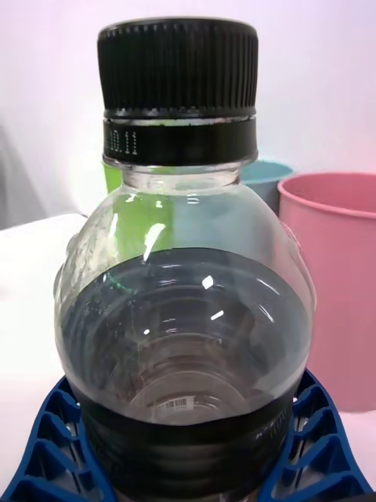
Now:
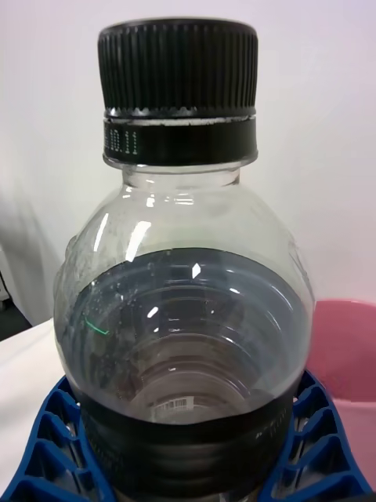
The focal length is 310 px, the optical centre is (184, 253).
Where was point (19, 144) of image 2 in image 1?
out of view
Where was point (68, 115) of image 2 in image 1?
out of view
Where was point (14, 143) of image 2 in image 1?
out of view
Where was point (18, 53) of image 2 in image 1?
out of view
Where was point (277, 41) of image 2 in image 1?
out of view
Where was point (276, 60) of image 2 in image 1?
out of view
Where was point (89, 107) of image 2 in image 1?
out of view
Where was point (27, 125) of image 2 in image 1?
out of view
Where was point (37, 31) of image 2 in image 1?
out of view
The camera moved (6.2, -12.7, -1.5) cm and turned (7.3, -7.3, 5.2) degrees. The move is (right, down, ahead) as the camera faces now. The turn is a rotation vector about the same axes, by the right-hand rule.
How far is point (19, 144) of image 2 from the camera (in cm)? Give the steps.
Same point in image 1: out of view, so can't triangulate
Depth by eye ≈ 101.1 cm
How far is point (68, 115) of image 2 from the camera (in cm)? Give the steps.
Same point in image 1: out of view, so can't triangulate
Depth by eye ≈ 73.5 cm
